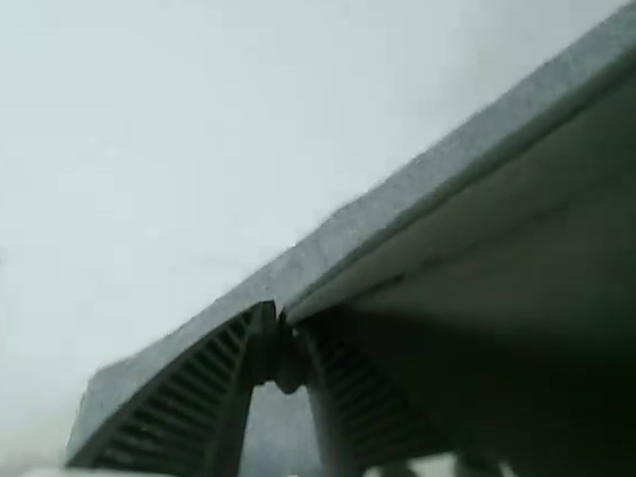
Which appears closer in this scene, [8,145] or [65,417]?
[8,145]

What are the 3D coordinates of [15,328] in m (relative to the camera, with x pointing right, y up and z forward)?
(-0.295, -0.088, 0.500)

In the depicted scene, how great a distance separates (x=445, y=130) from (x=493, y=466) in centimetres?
38.4

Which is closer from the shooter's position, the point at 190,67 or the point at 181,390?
the point at 181,390

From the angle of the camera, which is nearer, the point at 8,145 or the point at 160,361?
the point at 8,145

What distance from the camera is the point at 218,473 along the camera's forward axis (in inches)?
3.37

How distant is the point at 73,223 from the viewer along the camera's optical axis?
44.2 cm

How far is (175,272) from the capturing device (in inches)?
19.20

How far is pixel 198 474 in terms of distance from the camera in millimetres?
81

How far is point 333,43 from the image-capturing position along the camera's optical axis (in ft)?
1.253

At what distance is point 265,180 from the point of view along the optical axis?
44.5 centimetres

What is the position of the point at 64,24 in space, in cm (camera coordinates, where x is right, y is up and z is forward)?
(-17.3, 14.6, 34.6)

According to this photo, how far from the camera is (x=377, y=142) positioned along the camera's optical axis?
0.442 meters

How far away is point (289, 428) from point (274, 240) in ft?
0.578

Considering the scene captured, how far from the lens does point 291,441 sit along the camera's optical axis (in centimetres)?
36.5

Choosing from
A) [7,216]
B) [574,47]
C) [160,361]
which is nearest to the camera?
[574,47]

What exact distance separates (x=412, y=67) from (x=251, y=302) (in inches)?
9.72

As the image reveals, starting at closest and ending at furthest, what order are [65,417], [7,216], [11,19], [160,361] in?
[11,19], [7,216], [160,361], [65,417]

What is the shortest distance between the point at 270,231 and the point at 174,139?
123 millimetres

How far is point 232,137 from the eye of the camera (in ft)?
1.365

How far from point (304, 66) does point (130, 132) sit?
0.146 metres

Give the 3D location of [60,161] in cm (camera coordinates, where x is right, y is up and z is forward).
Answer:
(-20.4, 6.1, 40.5)
